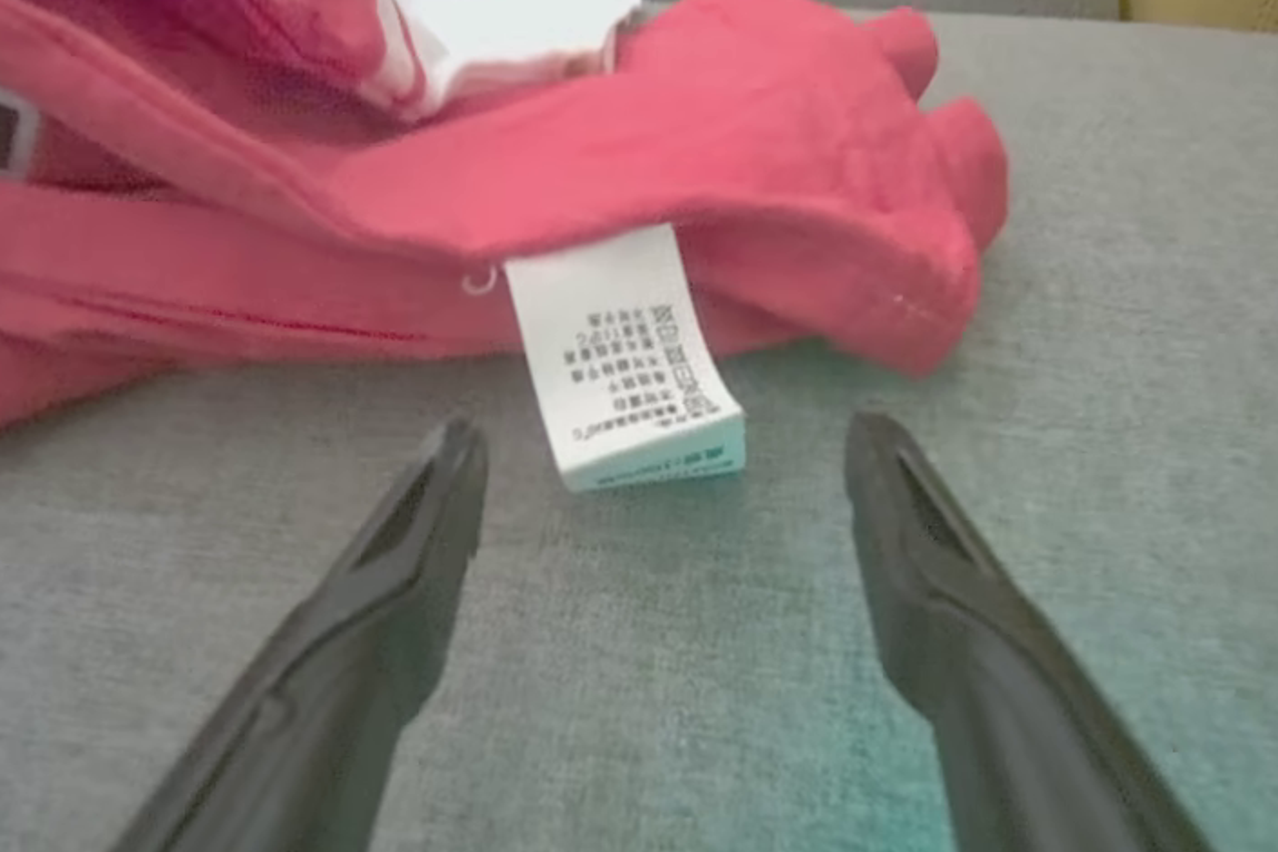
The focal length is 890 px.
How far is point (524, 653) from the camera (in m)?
0.124
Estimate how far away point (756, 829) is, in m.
0.108
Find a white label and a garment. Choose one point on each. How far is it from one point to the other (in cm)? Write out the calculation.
White label: pixel (639, 408), depth ≈ 12.1 cm
Garment: pixel (171, 178), depth ≈ 12.8 cm
Difference in the image plane ≈ 7.5 cm
Depth difference = 12.8 − 12.1 = 0.7 cm
Straight-line distance = √(difference in the image plane² + depth difference²) = √(7.5² + 0.7²) = 7.5 cm
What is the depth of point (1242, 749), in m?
0.113
